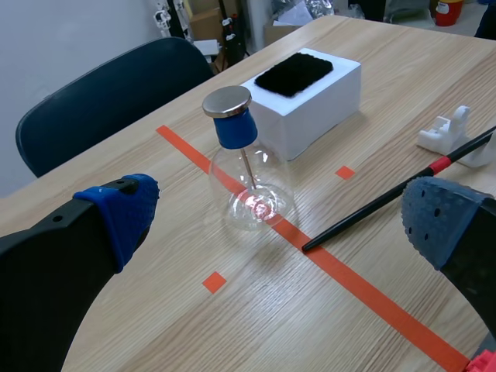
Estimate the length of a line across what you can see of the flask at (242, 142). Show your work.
Physical size ≈ 16.2 cm
Edges: (231, 86), (259, 228)
Size in the image = √((259 - 231)² + (228 - 86)²) = 145 px
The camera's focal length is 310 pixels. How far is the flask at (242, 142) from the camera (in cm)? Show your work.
Depth = focal length · physical size / size in the image = 310 · 16.2 / 145 = 34.6 cm
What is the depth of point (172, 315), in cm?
31.4
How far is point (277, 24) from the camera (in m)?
2.177
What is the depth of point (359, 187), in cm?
38.0
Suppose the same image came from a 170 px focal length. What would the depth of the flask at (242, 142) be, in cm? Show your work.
Depth = focal length · physical size / size in the image = 170 · 16.2 / 145 = 19.0 cm
